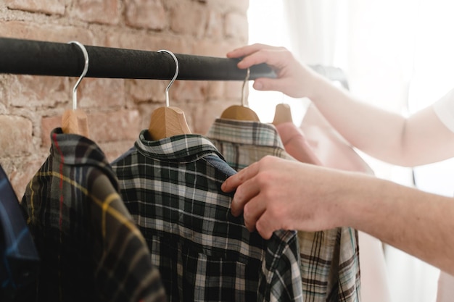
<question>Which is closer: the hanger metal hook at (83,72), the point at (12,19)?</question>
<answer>The hanger metal hook at (83,72).</answer>
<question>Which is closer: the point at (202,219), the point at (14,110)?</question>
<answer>The point at (202,219).</answer>
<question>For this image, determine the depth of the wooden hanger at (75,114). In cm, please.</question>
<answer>79.0 centimeters.</answer>
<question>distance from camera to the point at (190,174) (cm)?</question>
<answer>88.2 centimeters.</answer>
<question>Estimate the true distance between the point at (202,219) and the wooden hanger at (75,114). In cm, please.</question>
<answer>22.7 centimeters.</answer>
